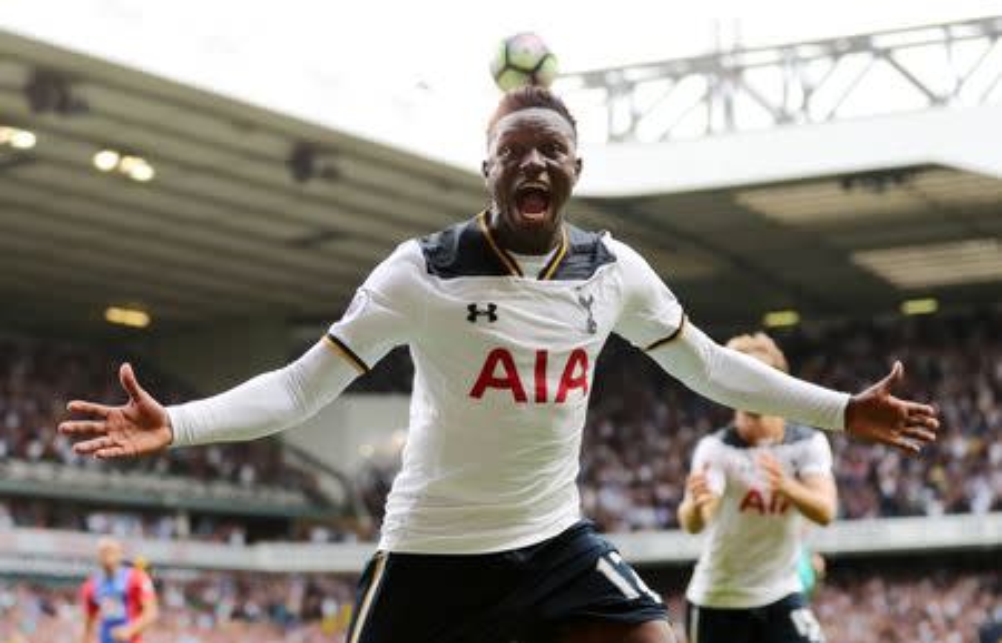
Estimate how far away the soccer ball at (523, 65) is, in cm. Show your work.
Opposite edges: (490, 63), (558, 63)
Actual size ≈ 30.3 cm
Apparent size = 558 − 490 = 68 px
Focal length ≈ 1760 px
Depth = focal length × actual size / apparent size = 1760 × 30.3 / 68 = 784.2 cm
